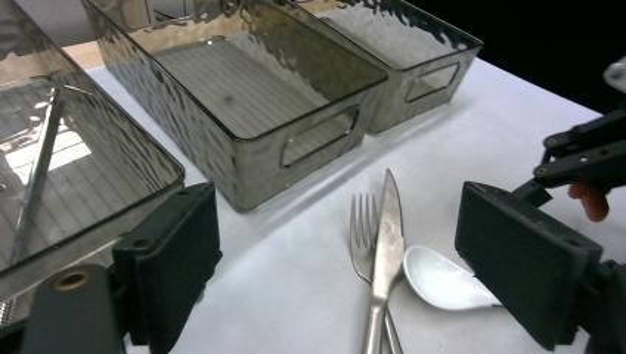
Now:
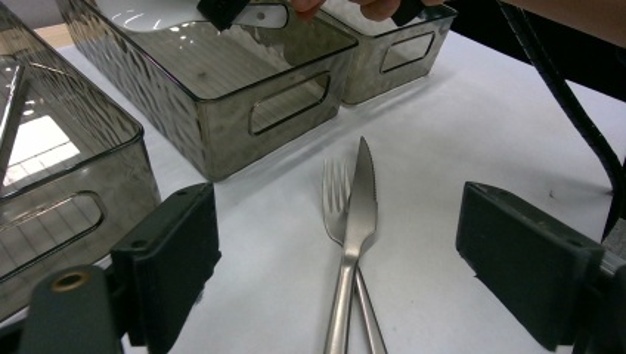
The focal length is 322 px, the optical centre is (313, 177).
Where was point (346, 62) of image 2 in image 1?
[375, 96]
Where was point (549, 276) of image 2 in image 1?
on the gripper
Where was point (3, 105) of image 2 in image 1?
[37, 126]
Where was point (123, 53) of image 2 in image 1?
[158, 83]
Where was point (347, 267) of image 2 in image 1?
[376, 308]
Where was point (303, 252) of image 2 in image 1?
[331, 290]
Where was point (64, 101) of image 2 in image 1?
[97, 125]
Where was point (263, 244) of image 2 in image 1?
[292, 279]
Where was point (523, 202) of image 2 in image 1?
on the gripper
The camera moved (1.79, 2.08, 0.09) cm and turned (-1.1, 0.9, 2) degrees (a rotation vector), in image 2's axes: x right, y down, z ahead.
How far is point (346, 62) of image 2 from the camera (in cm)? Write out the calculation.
Same point in image 1: (375, 96)
Lens distortion: small
Without the rotation = (375, 96) rotated by (1.1, -0.9, -2) degrees = (367, 88)
Disparity in y = 88 - 62 = 26 px
Pixels from centre = 88 - 177 = -89 px
Depth = (focal length × move down - pixels from centre × move ahead) / disparity = (322 × 2.08 - (-89) × 0.09) / 26 = (669.76 - (-8.01)) / 26 = 677.77 / 26 = 26.1 cm
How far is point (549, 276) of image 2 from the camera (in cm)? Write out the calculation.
Same point in image 1: it moves with the camera, so can't triangulate
Depth ≈ 6.6 cm
